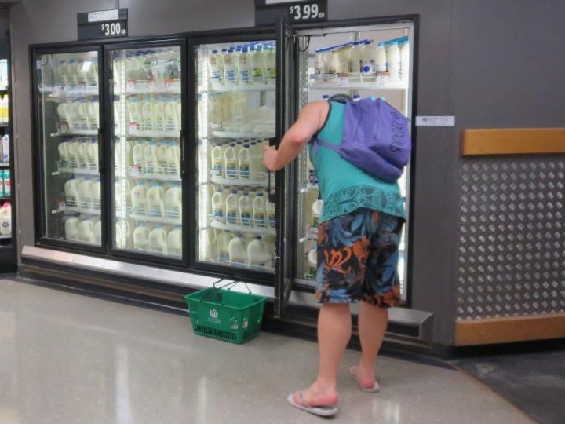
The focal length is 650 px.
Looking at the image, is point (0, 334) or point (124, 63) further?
point (124, 63)

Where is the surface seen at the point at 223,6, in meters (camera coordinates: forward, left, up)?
(4.62, 0.42, 1.46)

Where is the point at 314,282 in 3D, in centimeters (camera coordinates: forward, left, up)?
(451, -22, -48)

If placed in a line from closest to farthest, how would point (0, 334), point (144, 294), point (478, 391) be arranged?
point (478, 391) → point (0, 334) → point (144, 294)

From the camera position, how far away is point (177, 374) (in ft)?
12.4

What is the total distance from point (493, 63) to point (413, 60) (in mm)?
477

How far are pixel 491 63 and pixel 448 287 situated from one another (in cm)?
138

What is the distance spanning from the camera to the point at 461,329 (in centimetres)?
407

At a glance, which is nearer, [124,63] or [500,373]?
[500,373]

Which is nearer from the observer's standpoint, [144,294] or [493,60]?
[493,60]

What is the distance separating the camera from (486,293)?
4.14 m

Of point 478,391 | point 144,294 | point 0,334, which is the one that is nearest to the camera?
point 478,391

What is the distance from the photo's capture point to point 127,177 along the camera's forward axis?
556 cm

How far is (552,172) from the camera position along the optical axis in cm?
419

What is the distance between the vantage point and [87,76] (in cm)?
568

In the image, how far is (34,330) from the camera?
4.48m

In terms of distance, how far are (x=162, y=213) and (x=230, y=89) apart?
1.26 meters

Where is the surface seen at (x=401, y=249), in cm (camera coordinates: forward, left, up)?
(450, -81, -25)

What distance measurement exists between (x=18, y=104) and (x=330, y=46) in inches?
116

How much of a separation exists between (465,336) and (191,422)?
1.82m

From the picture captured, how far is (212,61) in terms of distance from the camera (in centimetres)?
498

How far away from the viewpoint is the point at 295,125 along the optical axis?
3262mm

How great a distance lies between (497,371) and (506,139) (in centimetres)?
139
